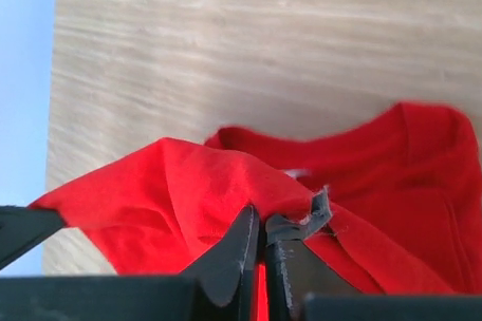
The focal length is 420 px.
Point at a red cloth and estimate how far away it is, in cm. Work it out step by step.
Pixel: (402, 174)
Edge pixels: (39, 198), (481, 198)
Apparent size = 481 − 39 = 442 px
Real size ≈ 27.9 cm
Depth = focal length × real size / apparent size = 420 × 27.9 / 442 = 26.5 cm
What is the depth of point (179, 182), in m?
0.202
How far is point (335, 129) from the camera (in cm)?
28.9
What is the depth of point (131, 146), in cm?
44.9
